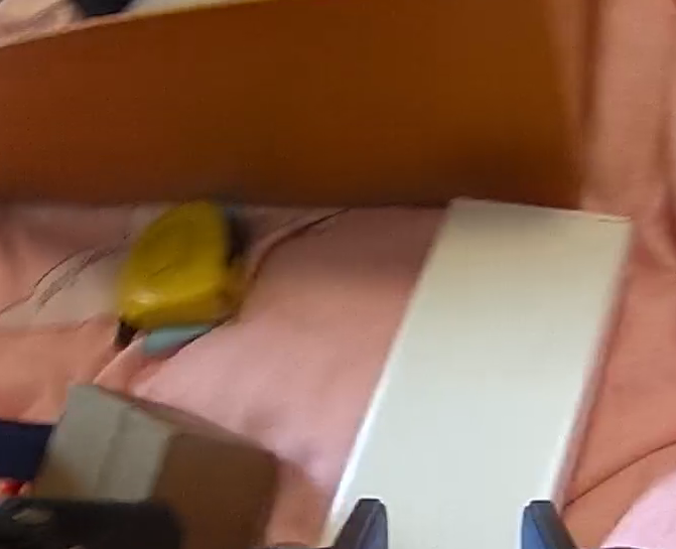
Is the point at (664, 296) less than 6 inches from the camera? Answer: no
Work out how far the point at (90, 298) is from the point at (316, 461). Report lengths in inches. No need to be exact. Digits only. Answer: 5
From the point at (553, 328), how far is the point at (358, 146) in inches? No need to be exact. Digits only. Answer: 4
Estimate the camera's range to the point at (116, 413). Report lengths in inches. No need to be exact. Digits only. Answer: 8
